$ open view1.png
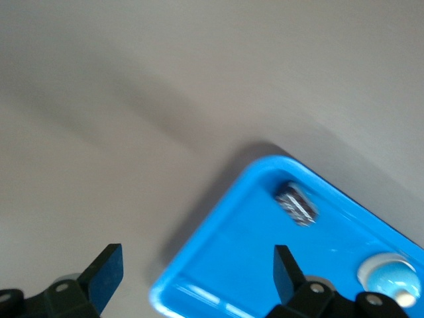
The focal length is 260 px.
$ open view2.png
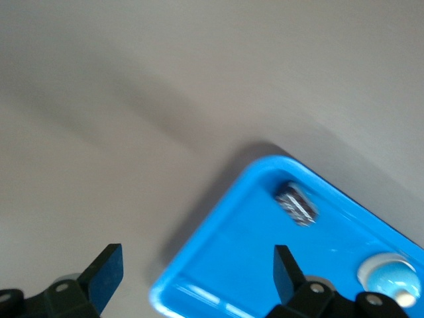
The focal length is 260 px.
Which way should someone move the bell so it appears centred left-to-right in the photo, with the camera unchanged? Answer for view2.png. left
